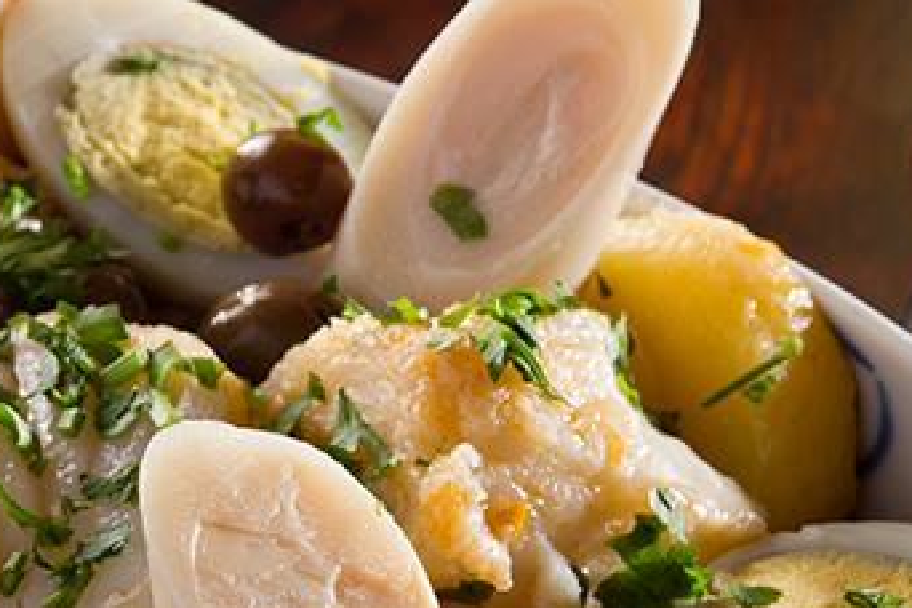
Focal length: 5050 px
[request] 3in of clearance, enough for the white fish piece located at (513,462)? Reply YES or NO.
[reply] YES
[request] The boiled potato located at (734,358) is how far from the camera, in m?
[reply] 0.615m
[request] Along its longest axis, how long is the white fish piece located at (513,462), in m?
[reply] 0.054m
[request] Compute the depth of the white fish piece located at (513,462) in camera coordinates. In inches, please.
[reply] 23.1in
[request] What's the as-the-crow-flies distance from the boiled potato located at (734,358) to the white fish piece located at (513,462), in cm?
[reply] 4.3cm
